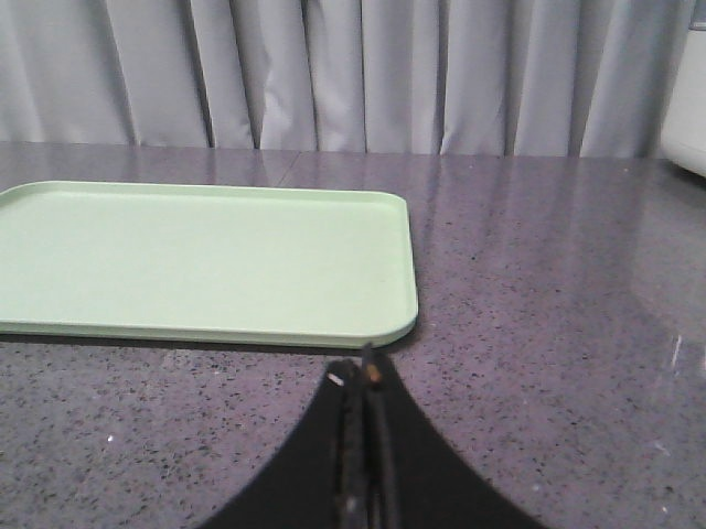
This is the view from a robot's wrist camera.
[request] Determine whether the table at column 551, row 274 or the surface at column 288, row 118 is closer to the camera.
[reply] the table at column 551, row 274
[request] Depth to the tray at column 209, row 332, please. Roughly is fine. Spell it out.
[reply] twenty-nine centimetres
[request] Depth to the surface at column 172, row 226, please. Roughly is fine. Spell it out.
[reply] forty-six centimetres
